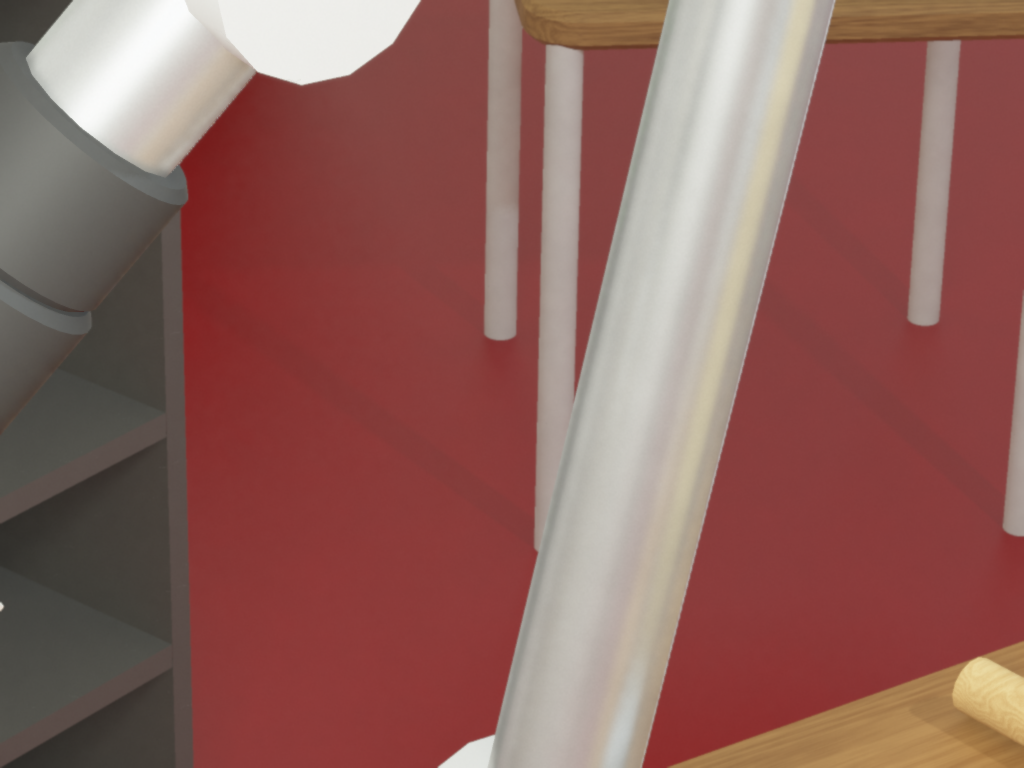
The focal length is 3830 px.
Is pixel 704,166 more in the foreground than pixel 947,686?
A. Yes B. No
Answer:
A
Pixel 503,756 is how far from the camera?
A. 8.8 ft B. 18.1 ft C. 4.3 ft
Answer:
C
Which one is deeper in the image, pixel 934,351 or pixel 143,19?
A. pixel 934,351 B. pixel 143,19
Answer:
A
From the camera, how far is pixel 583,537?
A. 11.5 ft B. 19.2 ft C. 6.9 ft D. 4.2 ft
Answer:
D
